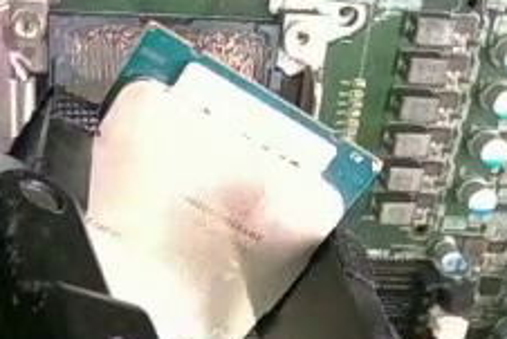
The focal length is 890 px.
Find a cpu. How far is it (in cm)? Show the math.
Position in the image: (225, 221)
Edges: (92, 145), (298, 276)
Size in the image = sqrt((298 - 92)^2 + (276 - 145)^2) = 244 px
True size: about 4.2 cm
Depth = focal length * true size / size in the image = 890 * 4.2 / 244 = 15.3 cm
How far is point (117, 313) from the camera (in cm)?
9.6
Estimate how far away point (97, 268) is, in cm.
10.9
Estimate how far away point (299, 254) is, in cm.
15.2
